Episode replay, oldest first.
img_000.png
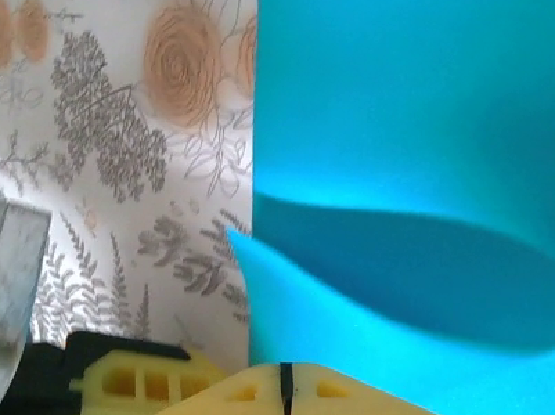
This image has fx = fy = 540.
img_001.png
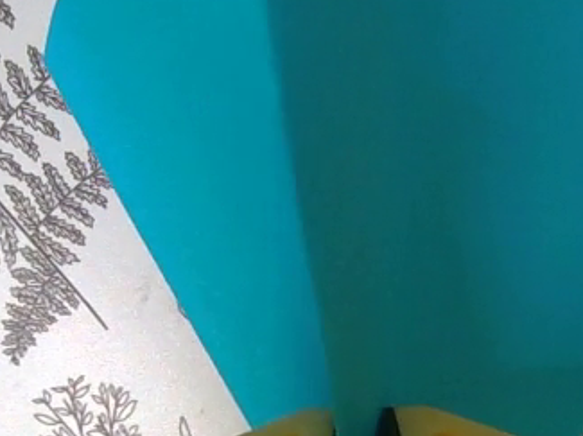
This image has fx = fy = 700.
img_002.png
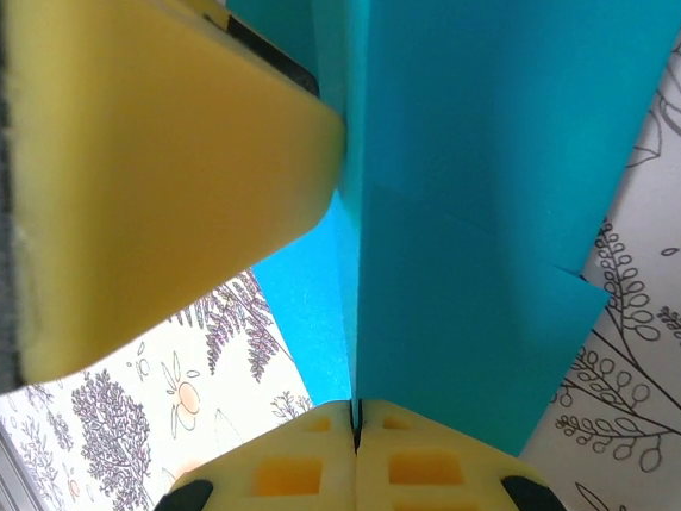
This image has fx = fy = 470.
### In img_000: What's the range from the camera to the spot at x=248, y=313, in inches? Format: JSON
{"value_in": 7.0}

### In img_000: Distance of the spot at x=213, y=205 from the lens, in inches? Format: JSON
{"value_in": 7.1}

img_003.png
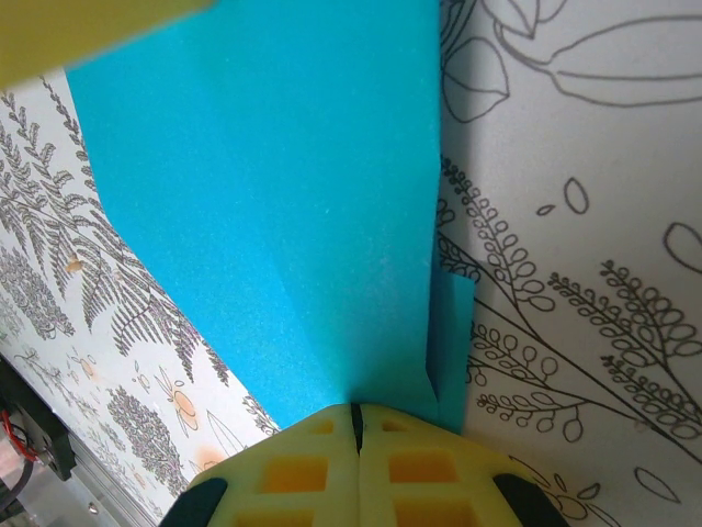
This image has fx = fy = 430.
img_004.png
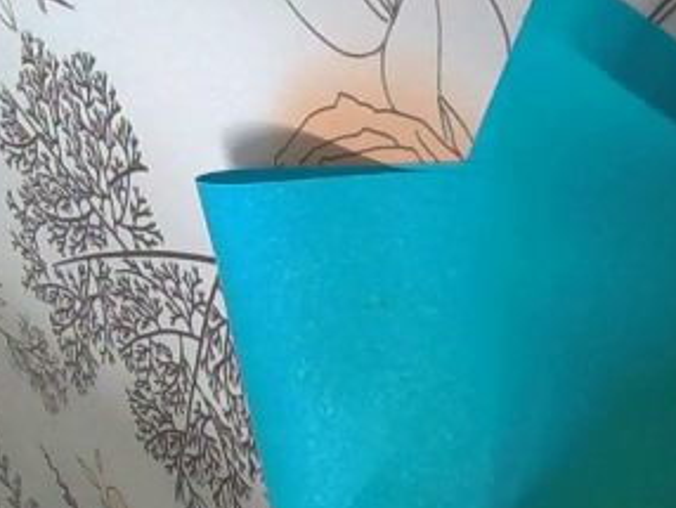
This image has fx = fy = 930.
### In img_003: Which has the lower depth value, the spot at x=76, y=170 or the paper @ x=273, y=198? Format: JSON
{"value": "paper @ x=273, y=198"}

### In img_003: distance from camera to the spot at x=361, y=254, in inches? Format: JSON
{"value_in": 2.8}

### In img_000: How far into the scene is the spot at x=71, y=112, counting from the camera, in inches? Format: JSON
{"value_in": 9.1}

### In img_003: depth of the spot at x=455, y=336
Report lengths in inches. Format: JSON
{"value_in": 2.7}

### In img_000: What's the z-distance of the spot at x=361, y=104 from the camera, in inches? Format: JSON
{"value_in": 5.3}

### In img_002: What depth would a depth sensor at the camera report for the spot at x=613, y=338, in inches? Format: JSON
{"value_in": 3.1}

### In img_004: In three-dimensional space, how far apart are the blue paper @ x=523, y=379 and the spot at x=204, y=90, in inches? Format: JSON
{"value_in": 2.1}

